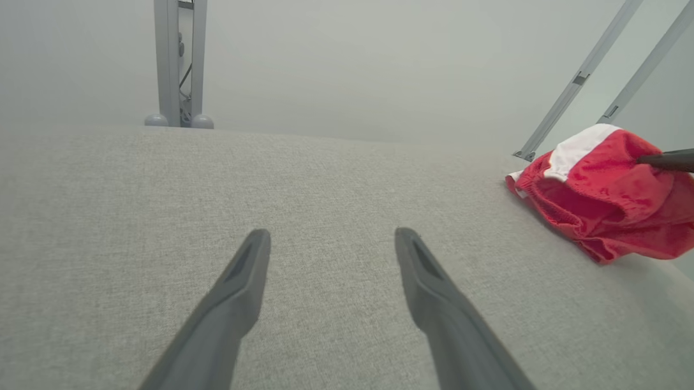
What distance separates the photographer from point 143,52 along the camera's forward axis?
46.9 centimetres

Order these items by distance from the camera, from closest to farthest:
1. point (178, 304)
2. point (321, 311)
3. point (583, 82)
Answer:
point (178, 304) < point (321, 311) < point (583, 82)

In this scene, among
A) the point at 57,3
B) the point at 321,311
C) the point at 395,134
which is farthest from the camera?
the point at 395,134

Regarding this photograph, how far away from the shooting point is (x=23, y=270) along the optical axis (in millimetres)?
142

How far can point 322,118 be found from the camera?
2.232 feet

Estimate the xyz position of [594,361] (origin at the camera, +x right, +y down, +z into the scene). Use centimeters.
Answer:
(16.6, 11.2, 21.2)

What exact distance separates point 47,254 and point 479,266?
10.86 inches

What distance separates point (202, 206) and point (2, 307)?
0.109m

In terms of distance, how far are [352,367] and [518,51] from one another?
83.2 cm

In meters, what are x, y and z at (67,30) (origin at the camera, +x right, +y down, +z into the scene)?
(-0.388, -0.229, 0.409)

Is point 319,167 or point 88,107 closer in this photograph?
point 319,167

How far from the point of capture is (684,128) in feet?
2.325

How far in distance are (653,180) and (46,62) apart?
757 mm

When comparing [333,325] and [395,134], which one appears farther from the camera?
[395,134]

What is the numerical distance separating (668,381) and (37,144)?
49.8cm

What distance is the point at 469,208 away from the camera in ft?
1.078

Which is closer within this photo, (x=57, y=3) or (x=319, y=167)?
(x=319, y=167)

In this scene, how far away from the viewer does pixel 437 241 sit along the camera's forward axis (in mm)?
260

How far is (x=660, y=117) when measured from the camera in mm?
747

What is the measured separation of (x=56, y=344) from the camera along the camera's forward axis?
0.124m

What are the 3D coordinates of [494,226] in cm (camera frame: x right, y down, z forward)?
(14.2, 3.1, 31.1)

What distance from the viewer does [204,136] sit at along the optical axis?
12.22 inches

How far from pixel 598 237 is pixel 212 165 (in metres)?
0.378
